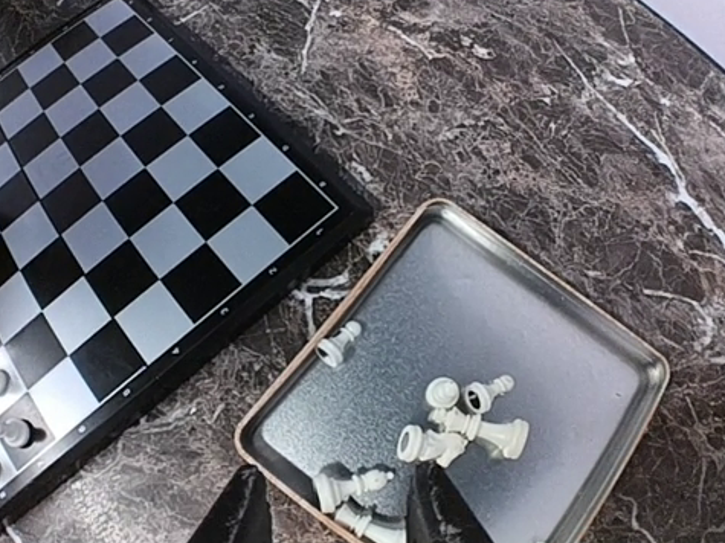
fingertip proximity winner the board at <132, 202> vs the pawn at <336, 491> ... The pawn.
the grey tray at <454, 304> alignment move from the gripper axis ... Right by 60 millimeters, then down by 67 millimeters.
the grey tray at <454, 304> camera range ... 267 millimeters.
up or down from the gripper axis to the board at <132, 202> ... Down.
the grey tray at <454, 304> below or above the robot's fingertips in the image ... Above.
